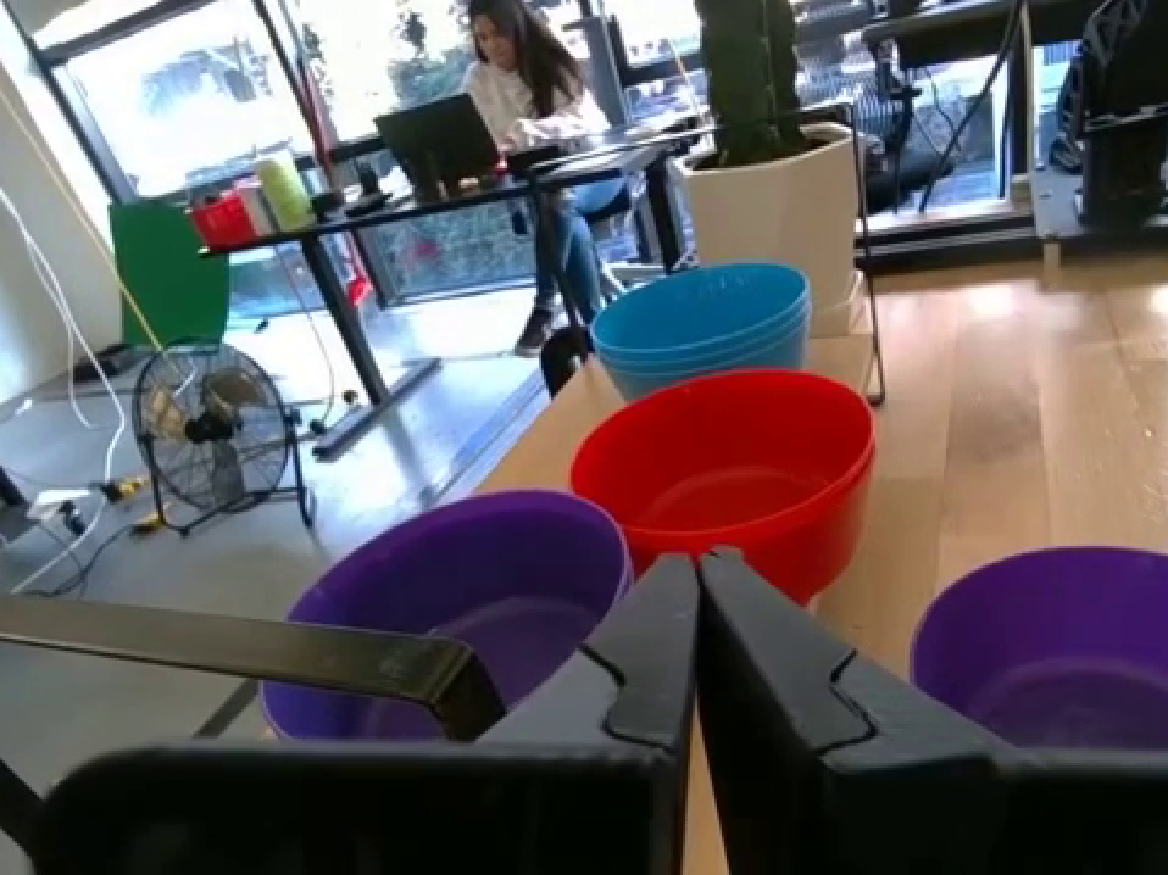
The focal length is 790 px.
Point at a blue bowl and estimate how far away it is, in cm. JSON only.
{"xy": [693, 315], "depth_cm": 47.1}
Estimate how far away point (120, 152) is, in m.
4.01
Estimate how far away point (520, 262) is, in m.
3.78
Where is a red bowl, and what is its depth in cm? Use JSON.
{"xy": [730, 461], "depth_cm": 38.0}
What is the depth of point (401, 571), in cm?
29.6
